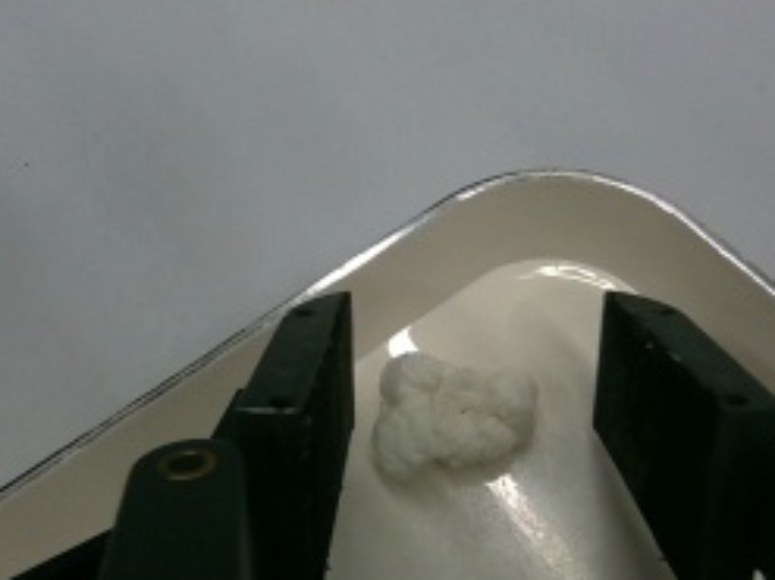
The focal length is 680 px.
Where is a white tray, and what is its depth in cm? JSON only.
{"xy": [500, 575], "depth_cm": 10.3}
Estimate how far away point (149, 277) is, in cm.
13.9
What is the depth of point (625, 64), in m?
0.154
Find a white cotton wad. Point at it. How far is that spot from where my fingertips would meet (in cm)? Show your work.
Where the fingertips would meet: at (472, 352), depth ≈ 11.2 cm
White cotton wad: at (456, 421), depth ≈ 10.3 cm
Ahead = object depth - fingertip depth = 10.3 - 11.2 = -0.9 cm
Right of the fingertips ≈ -0.3 cm
Down from the fingertips ≈ 1.0 cm
Total distance = sqrt(ahead^2 + right^2 + down^2) = sqrt((-0.9)^2 + (-0.3)^2 + 1.0^2) = 1.4 cm
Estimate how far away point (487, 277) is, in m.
0.128
